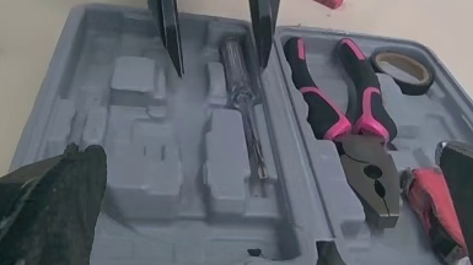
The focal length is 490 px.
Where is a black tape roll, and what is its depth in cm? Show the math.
Position in the image: (387, 61)
Edge pixels: (374, 51), (429, 87)
Apparent size = √((429 - 374)² + (87 - 51)²) = 66 px
True size ≈ 4.6 cm
Depth = focal length × true size / apparent size = 490 × 4.6 / 66 = 34.2 cm
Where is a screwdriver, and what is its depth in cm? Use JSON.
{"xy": [237, 80], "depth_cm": 28.6}
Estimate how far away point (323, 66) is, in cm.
32.0
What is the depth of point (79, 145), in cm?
22.7
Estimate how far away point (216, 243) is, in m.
0.20
